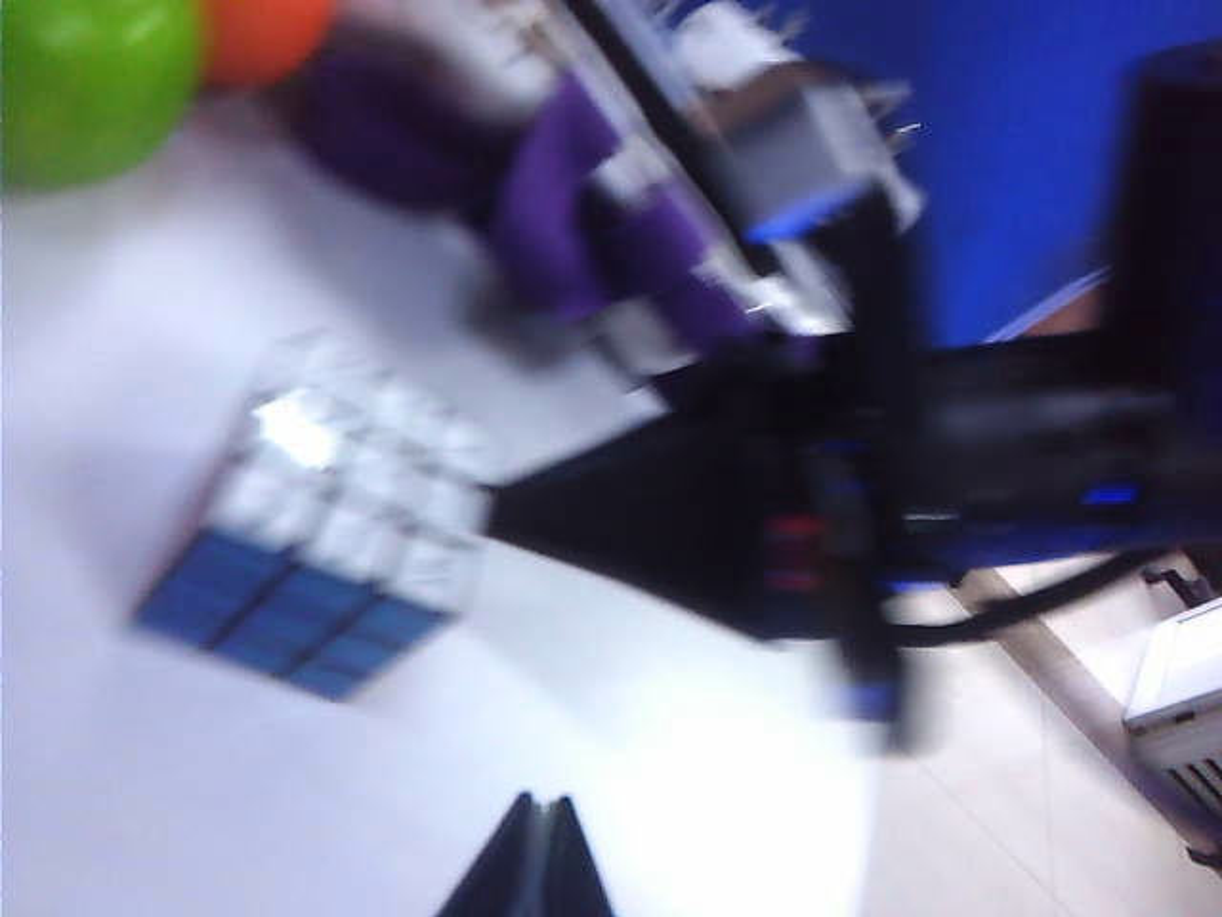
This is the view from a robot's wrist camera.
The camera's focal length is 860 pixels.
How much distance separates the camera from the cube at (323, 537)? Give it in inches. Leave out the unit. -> 7.1
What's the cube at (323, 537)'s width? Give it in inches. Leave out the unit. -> 2.3
